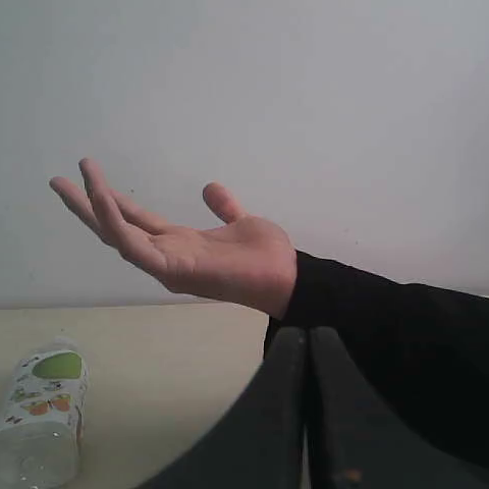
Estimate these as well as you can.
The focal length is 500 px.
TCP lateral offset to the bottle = Left: 20.0 cm.
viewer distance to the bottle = 37.8 cm.
